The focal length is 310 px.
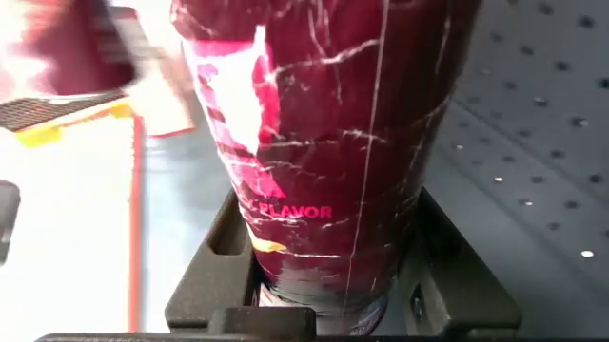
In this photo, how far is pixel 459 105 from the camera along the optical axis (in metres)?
0.282

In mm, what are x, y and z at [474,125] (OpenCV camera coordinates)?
(147, -41, 272)

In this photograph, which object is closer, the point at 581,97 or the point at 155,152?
the point at 581,97

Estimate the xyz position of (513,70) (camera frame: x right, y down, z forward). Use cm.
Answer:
(14.9, -7.3, 22.4)

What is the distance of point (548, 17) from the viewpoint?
0.631 feet

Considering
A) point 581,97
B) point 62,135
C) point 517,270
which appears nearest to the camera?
point 581,97

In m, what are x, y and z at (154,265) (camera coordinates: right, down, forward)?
(-0.127, 0.078, 0.264)

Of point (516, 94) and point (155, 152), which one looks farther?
point (155, 152)

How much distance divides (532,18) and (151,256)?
33.6 centimetres

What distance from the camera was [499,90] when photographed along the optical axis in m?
0.239

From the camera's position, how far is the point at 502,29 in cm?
22.3

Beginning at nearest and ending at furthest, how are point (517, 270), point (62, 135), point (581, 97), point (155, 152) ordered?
point (581, 97) < point (517, 270) < point (155, 152) < point (62, 135)

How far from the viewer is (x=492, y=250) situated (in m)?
0.253

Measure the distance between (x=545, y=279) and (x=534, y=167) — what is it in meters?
0.083

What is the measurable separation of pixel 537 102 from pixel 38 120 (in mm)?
835

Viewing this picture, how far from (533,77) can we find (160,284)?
314mm

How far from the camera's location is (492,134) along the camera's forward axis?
0.256 m

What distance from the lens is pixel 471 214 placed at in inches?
10.93

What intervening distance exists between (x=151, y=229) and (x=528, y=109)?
1.064 feet

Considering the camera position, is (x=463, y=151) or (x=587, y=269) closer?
(x=587, y=269)

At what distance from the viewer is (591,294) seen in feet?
0.683

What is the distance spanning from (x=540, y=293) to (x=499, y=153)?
107mm

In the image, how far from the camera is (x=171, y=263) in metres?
0.265
